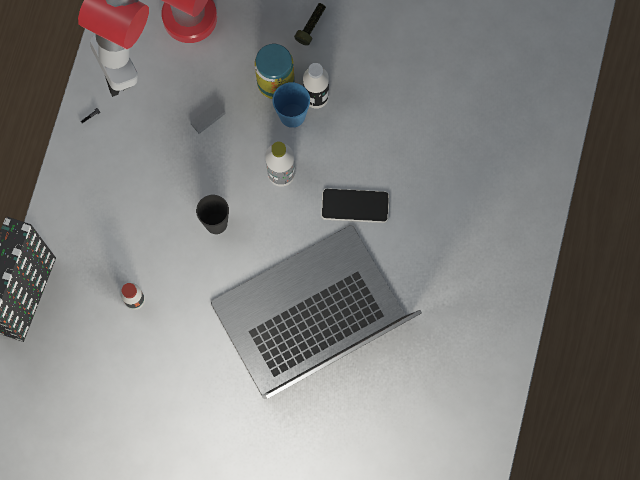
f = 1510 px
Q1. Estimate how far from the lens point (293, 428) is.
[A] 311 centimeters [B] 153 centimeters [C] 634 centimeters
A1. [A] 311 centimeters

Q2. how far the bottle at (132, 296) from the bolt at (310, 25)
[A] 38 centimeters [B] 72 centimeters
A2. [B] 72 centimeters

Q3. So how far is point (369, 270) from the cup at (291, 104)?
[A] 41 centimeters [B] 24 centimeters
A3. [A] 41 centimeters

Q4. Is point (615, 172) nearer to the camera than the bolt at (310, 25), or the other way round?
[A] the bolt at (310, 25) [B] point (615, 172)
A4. [A] the bolt at (310, 25)

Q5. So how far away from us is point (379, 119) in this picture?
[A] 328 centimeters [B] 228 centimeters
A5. [A] 328 centimeters

